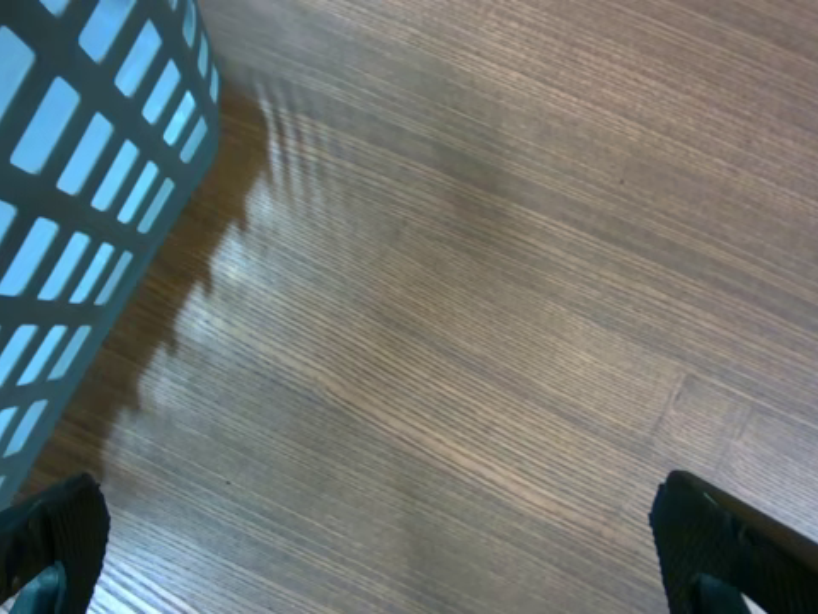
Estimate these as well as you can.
- For the TCP to reach the grey plastic lattice basket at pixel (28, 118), what translation is needed in the TCP frame?
- left: 90 mm / up: 54 mm / forward: 76 mm
